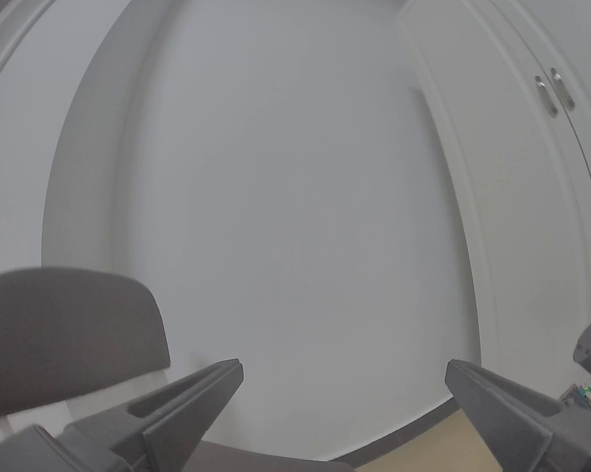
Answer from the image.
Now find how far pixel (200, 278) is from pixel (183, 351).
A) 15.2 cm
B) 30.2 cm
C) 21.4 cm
C
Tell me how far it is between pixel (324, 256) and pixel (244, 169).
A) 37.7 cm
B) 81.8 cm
A
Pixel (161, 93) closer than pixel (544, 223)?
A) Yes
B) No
B
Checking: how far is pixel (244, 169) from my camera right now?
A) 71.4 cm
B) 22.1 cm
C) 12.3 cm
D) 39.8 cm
A
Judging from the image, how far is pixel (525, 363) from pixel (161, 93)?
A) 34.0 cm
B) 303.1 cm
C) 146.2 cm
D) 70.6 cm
C
